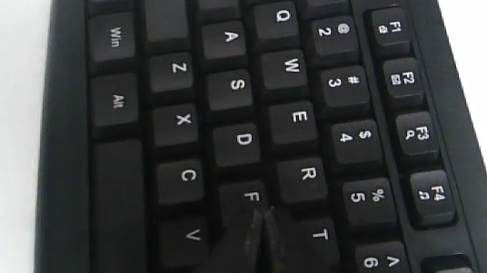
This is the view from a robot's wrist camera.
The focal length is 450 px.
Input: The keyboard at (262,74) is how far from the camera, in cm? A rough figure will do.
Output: approximately 15 cm
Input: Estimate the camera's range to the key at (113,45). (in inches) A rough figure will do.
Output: approximately 6 in
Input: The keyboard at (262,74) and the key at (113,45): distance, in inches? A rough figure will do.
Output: approximately 2 in
